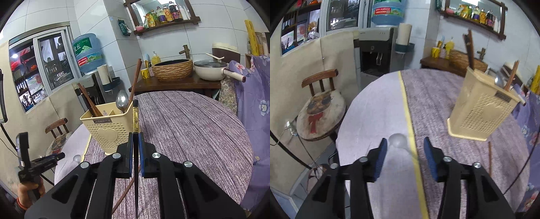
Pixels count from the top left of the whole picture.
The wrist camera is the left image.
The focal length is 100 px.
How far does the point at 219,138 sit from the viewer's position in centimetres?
22.6

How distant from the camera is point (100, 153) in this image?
327 mm

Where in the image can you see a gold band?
(135,123)

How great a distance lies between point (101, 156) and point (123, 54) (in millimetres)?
885

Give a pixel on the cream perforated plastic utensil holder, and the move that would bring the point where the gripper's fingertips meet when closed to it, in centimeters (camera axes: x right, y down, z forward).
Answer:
(108, 128), offset (-6.5, 1.0, 10.9)

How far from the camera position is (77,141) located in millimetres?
418

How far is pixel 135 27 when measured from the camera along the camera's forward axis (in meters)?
0.960

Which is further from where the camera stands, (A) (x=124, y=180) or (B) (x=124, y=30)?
(B) (x=124, y=30)

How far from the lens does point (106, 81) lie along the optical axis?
2.745 feet

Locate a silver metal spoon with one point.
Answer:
(121,101)

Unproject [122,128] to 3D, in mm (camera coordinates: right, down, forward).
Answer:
(-28, 45, 229)

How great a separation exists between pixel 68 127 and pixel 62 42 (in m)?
0.968

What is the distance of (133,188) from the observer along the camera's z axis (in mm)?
194

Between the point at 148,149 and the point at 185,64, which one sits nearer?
the point at 148,149

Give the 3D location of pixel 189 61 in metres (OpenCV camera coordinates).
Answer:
(0.429, -0.374, 0.673)

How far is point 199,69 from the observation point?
597 mm

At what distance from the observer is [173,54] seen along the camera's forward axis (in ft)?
3.194

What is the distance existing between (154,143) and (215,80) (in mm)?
639

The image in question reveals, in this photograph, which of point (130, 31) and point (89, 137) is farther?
point (130, 31)

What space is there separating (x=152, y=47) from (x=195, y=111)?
985mm
